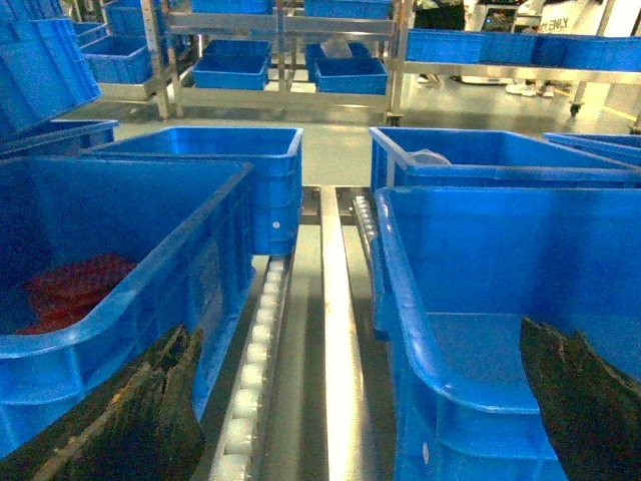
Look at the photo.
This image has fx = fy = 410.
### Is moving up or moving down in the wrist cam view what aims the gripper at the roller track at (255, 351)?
Down.

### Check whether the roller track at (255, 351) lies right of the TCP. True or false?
False.

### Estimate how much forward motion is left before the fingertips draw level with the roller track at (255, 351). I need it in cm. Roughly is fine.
25cm.

